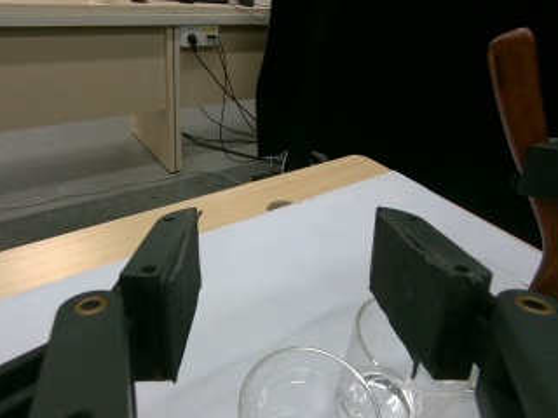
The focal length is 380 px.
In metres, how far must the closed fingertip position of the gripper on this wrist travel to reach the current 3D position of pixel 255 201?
0.43

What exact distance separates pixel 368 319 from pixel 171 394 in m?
0.15

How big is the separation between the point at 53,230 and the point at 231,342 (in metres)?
1.36

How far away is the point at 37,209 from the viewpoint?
1487 millimetres

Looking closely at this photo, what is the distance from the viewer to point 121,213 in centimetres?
154.3

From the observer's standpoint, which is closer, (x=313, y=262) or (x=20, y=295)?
(x=20, y=295)

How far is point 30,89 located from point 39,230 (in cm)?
52.2

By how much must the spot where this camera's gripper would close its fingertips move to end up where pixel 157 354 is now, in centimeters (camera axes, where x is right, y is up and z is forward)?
(-2.8, -2.3, -3.6)

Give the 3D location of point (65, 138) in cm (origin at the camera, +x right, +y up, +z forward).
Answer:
(-120.4, 39.8, 204.9)

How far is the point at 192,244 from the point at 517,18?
124.3cm

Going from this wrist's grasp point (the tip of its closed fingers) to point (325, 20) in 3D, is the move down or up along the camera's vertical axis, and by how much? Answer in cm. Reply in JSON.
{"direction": "up", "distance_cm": 69.4}

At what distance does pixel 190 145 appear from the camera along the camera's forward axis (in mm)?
2151

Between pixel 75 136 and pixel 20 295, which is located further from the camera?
pixel 75 136

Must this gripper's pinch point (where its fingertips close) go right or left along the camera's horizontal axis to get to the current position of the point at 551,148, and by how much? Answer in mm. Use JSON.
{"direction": "right", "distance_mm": 112}

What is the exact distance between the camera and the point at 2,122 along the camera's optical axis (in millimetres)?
1289

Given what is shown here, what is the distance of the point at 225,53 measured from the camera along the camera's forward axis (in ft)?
5.47

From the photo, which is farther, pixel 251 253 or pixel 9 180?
pixel 9 180

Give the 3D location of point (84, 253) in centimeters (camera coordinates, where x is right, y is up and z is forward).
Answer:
(-21.6, -4.9, 40.5)

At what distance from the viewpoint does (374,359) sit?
222 mm

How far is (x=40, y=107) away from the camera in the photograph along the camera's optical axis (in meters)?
1.34

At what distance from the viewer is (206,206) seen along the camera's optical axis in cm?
51.3

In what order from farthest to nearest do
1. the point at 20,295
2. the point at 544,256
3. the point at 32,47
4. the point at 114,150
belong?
the point at 114,150, the point at 32,47, the point at 20,295, the point at 544,256

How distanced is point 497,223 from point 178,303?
1338mm

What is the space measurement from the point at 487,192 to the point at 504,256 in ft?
2.77

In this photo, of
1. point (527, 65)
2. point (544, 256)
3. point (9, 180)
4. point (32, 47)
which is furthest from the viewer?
point (9, 180)

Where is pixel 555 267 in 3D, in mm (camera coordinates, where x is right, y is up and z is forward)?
(133, -28, 190)

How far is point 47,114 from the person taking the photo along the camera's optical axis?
1371 millimetres
